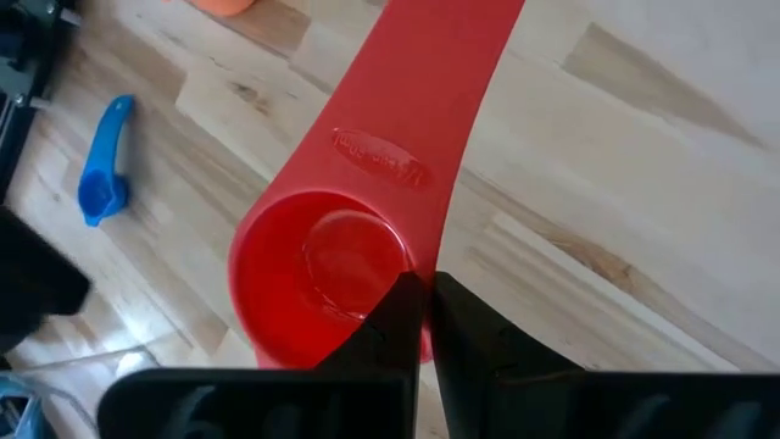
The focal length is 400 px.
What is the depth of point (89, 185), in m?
0.402
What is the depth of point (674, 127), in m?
0.226
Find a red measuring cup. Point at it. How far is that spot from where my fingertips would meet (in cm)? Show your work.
Where the fingertips would meet: pixel (429, 291), depth ≈ 11.0 cm
Red measuring cup: pixel (343, 226), depth ≈ 12.3 cm
Forward = object depth - fingertip depth = 12.3 - 11.0 = 1.3 cm
Right of the fingertips ≈ -2.6 cm
Down from the fingertips ≈ -1.8 cm
Total distance = sqrt(forward^2 + right^2 + down^2) = sqrt(1.3^2 + (-2.6)^2 + (-1.8)^2) = 3.4 cm
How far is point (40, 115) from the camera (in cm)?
46.9
